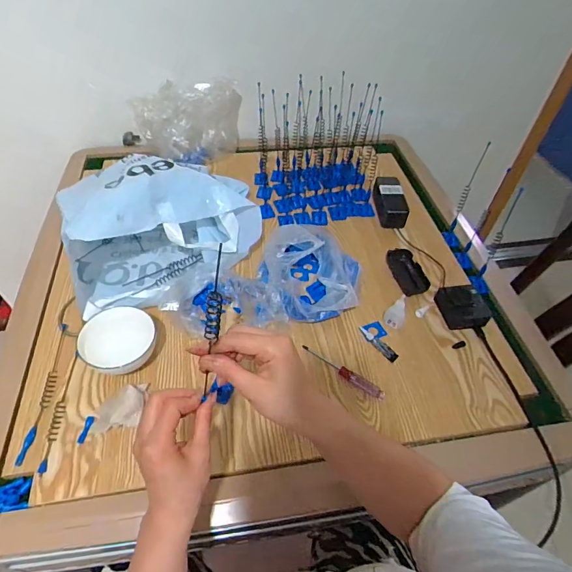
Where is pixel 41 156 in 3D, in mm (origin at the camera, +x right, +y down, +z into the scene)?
(-741, -392, 1212)

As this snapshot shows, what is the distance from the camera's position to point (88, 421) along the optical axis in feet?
1.91

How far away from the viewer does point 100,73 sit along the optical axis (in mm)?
1147

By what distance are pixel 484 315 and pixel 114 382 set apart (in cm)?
61.9

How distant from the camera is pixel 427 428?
1.988 ft

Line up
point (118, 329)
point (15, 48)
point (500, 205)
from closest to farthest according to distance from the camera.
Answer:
point (118, 329)
point (15, 48)
point (500, 205)

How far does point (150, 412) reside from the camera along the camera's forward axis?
369 millimetres

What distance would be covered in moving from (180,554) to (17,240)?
127.2 centimetres

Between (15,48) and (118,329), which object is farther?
(15,48)

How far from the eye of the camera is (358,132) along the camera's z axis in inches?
36.17

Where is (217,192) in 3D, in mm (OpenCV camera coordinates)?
(-129, -177, 757)

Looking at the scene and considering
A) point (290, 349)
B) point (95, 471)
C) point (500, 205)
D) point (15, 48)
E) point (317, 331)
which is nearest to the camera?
point (290, 349)

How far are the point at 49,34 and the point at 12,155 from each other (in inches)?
14.08

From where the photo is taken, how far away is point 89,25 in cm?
108.5

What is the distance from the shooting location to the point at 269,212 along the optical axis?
90.6 centimetres

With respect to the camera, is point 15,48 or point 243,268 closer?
point 243,268

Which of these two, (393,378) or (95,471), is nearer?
(95,471)

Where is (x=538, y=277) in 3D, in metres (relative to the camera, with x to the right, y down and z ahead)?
(0.624, -0.022, 0.990)

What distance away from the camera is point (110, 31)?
1103mm

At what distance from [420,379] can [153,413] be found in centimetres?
45.8

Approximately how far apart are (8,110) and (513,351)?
1.42 meters

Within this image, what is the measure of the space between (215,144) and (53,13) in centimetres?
56.9

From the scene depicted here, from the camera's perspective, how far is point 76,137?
1.21 m
